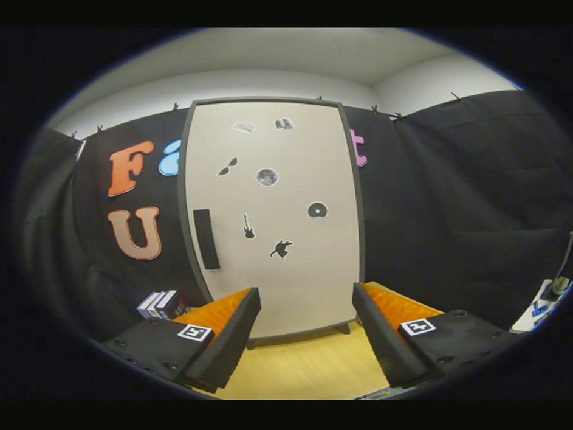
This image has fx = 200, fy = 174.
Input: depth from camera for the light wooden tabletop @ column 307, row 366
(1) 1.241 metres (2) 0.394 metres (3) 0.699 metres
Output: 2
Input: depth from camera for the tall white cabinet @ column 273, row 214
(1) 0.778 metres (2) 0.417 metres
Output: 2
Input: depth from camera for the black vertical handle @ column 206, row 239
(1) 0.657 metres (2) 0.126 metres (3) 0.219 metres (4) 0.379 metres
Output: 4
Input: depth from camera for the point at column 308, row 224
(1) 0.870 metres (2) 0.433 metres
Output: 2
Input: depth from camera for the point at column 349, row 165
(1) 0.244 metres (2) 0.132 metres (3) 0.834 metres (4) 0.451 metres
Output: 4
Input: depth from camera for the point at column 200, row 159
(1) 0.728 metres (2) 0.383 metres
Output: 2
